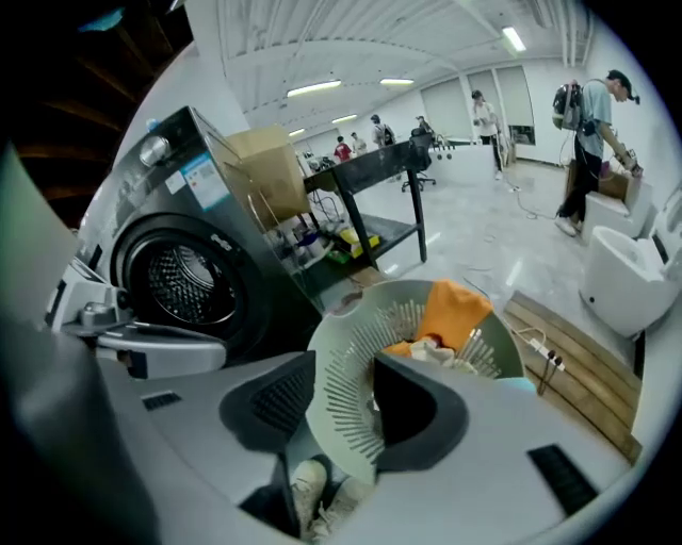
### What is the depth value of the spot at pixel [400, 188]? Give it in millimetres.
about 2815 millimetres

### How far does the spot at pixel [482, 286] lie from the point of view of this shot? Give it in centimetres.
about 83.1 centimetres

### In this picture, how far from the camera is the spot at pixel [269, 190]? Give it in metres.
about 0.804 metres

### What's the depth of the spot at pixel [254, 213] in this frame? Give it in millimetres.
about 366 millimetres

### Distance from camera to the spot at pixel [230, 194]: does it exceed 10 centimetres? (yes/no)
yes

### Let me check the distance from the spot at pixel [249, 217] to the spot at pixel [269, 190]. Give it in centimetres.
about 64.3 centimetres

